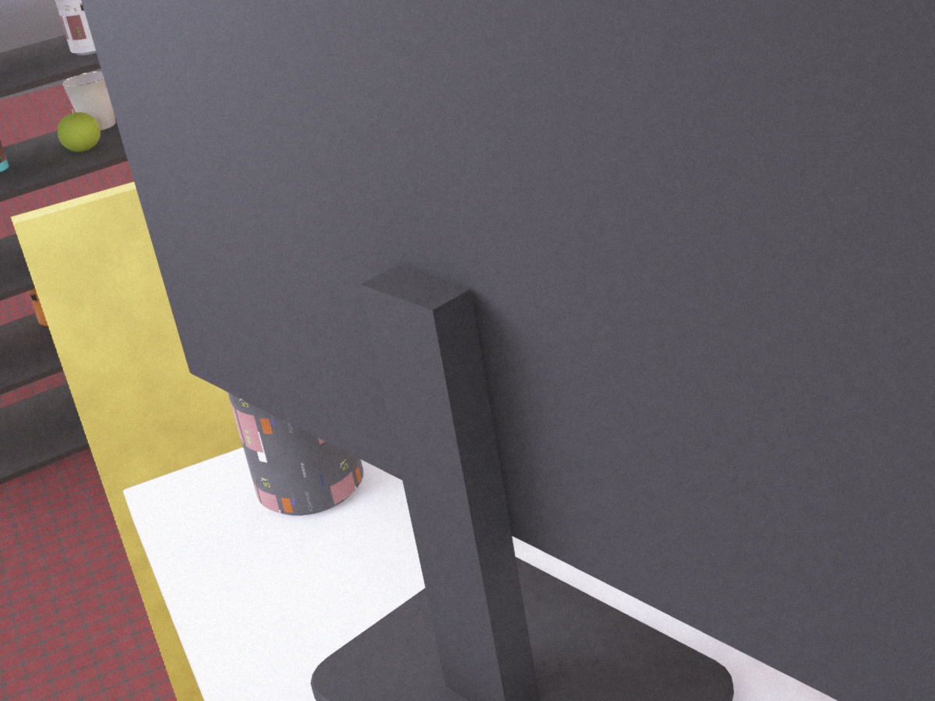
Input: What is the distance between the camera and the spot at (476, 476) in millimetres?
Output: ~677 millimeters
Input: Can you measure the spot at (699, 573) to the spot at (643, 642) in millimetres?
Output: ~206 millimeters
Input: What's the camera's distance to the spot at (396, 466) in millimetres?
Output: ~774 millimeters
